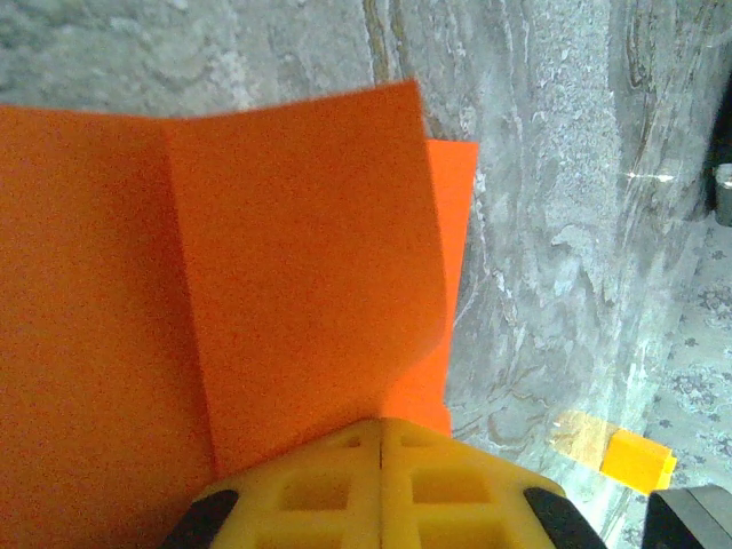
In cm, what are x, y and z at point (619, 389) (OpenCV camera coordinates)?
(18.0, 8.3, 32.3)

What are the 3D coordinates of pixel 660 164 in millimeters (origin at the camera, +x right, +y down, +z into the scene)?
(154, -59, 237)

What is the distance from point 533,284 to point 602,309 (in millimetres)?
100

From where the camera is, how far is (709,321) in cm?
56.3

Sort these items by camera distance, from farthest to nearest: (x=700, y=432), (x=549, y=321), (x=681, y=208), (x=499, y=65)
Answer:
(x=700, y=432), (x=681, y=208), (x=549, y=321), (x=499, y=65)

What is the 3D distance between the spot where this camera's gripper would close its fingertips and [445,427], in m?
0.033

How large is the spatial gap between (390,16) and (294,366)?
0.188 ft

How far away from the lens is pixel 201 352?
0.061 meters

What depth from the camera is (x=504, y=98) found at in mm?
101

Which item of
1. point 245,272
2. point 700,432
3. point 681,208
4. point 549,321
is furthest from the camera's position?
point 700,432

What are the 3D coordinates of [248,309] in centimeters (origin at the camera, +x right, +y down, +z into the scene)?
(-1.7, 0.5, 6.4)

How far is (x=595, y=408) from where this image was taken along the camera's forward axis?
276mm

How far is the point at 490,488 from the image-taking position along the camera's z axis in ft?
0.206

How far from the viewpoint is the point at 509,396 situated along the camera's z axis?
0.154 m

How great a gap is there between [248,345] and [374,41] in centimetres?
5.0

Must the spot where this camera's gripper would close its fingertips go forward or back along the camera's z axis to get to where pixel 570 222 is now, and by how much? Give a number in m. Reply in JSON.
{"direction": "forward", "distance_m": 0.061}

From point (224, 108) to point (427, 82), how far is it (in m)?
0.041

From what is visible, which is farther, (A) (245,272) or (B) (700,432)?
(B) (700,432)

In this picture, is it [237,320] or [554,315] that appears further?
[554,315]

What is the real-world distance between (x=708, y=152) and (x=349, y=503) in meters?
0.421

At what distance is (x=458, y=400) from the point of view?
12.4 cm

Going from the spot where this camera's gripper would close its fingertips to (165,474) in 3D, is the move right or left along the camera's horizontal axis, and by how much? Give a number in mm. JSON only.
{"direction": "left", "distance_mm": 29}

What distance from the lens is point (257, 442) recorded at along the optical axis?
0.231 feet

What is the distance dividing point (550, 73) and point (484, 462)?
98mm

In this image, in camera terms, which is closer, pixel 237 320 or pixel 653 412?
pixel 237 320

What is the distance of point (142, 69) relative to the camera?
0.151ft

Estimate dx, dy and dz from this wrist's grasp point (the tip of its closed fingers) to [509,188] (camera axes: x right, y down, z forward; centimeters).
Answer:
(3.4, -5.7, 2.1)
